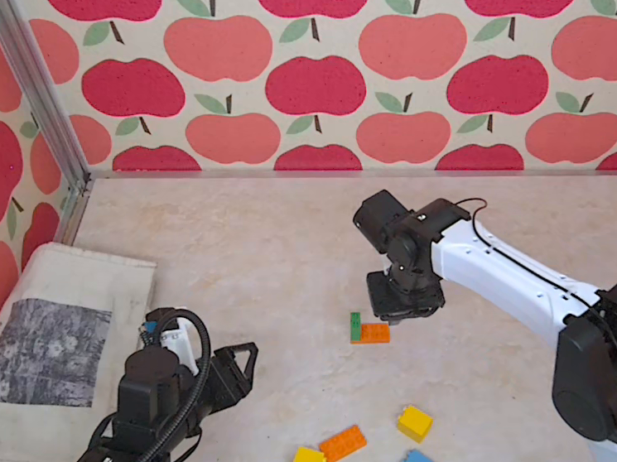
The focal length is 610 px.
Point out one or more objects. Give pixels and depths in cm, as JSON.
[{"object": "folded beige printed cloth", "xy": [61, 338], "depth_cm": 92.7}, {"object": "orange lego plate", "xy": [347, 444], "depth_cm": 88.0}, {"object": "yellow lego brick", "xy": [306, 459], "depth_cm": 84.7}]
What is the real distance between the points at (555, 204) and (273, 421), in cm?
68.2
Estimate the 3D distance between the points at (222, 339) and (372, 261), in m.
0.302
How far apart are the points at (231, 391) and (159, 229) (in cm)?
51.7
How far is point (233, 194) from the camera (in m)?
1.216
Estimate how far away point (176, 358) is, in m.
0.657
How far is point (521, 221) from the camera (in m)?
1.161
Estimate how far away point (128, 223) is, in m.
1.168
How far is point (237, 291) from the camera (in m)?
1.067
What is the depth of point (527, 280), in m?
0.600
